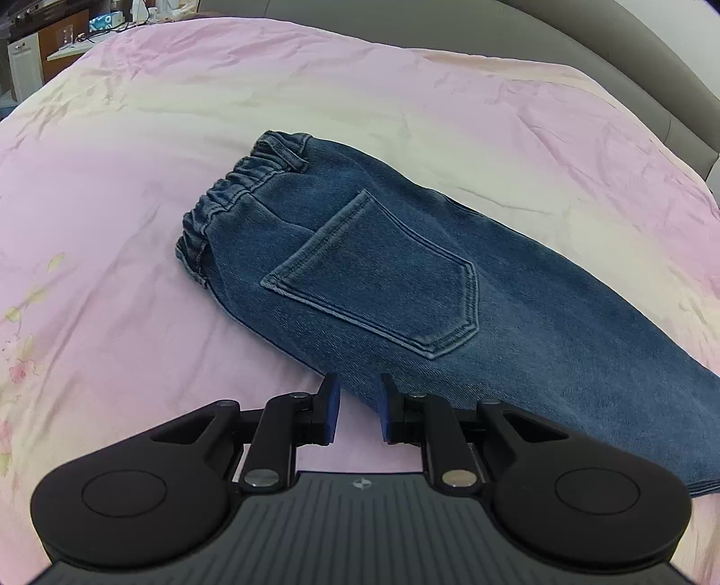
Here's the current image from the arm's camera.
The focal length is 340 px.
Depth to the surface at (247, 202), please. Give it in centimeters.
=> 22.6 cm
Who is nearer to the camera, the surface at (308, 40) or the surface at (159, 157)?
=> The surface at (159, 157)
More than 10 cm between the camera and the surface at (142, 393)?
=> Yes
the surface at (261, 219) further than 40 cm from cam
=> No
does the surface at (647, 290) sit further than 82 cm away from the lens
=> No
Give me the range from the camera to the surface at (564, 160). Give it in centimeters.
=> 50.3 cm
